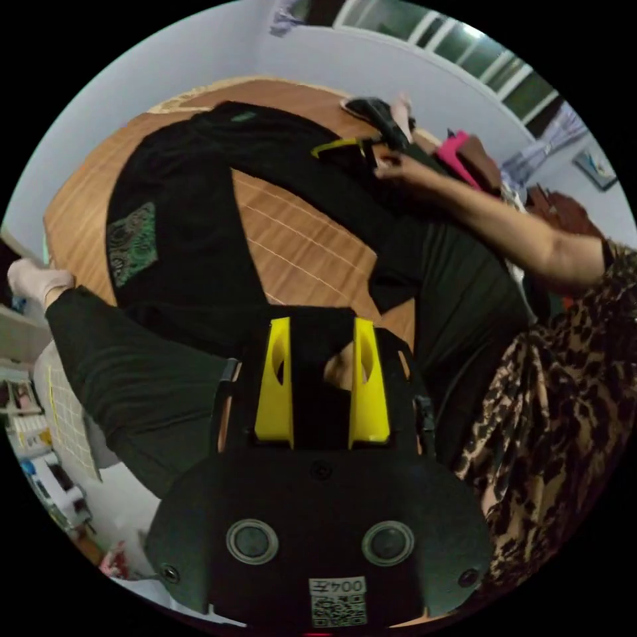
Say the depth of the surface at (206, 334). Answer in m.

around 0.293 m

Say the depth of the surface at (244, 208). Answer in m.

around 0.353 m

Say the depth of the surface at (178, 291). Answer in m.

around 0.293 m

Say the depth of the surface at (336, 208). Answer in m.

around 0.397 m

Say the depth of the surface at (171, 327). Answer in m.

around 0.277 m

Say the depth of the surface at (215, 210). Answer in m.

around 0.329 m

